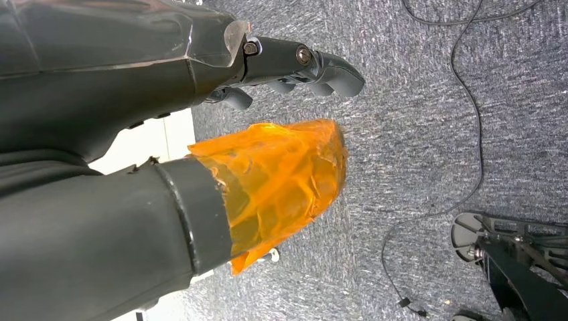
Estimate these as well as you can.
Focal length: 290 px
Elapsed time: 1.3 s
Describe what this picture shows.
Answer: Dark robotic hand parts, one tipped with a crinkled orange covering, are seen over a grey carpet with a thin dark cable and some black equipment on it.
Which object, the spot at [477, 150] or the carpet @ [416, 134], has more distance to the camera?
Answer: carpet @ [416, 134]
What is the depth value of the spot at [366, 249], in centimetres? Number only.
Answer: 74.6
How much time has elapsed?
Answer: 1.3 s
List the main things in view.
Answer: Robot hand parts, orange covering, grey carpet, dark cable, black equipment
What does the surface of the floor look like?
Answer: It is a speckled, streaky grey carpet.
